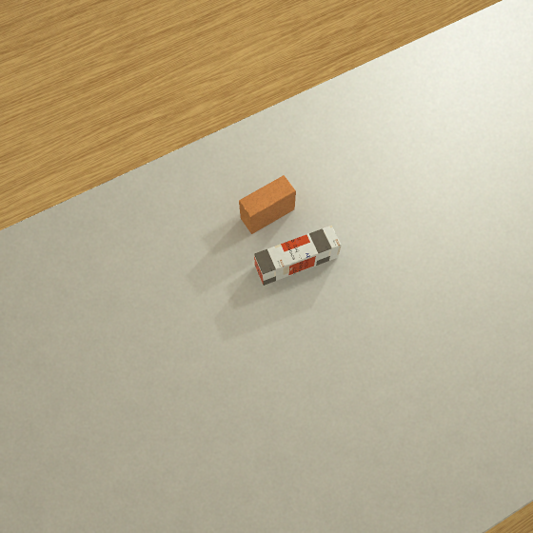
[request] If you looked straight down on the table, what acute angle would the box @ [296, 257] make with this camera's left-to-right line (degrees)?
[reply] 22
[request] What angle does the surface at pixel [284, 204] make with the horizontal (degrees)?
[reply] 89
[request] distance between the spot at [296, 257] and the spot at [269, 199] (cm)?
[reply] 9.4
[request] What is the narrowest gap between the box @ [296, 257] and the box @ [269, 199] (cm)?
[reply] 4.9
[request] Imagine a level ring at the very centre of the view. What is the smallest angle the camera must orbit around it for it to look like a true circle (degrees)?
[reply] 22
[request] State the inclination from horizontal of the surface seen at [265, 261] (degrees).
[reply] 1
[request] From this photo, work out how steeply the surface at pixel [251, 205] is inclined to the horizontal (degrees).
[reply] 0
